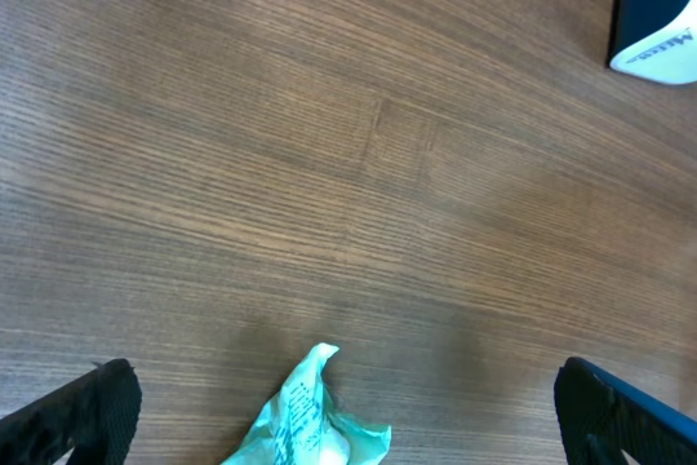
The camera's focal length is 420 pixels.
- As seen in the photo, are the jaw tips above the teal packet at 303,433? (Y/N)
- Y.
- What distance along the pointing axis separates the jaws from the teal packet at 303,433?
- 2.3 in forward.
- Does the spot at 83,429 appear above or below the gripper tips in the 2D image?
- Below.
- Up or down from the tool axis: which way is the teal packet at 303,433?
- Down.
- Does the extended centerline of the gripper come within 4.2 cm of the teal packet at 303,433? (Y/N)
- N
